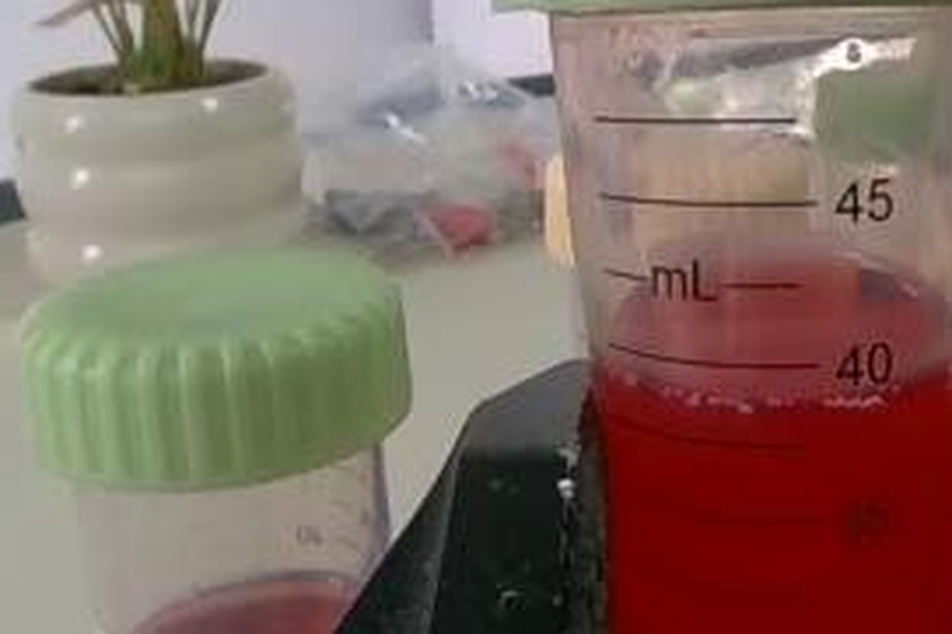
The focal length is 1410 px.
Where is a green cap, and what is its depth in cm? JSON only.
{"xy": [229, 369], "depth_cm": 11.7}
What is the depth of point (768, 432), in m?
0.08
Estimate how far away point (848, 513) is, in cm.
7.8
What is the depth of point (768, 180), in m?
0.07
